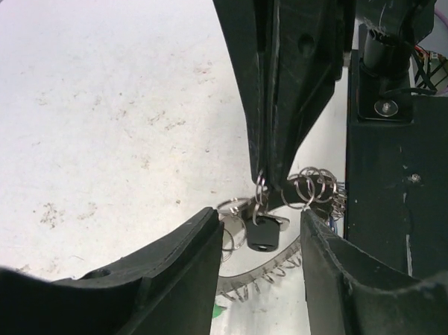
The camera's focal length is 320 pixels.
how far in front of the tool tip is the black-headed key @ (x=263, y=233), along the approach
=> 0.7 in
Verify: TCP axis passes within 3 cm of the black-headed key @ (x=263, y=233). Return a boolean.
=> false
